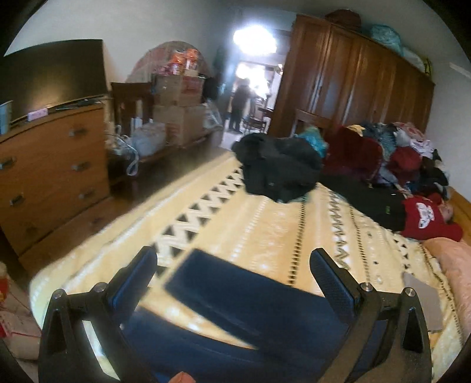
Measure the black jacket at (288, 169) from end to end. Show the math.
True span ≈ 39.2 cm
Endpoints: (242, 164), (319, 173)
Apparent span = √((319 - 242)² + (173 - 164)²) = 78 px
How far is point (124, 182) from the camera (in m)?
1.122
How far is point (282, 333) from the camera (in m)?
0.309
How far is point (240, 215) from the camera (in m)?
0.654
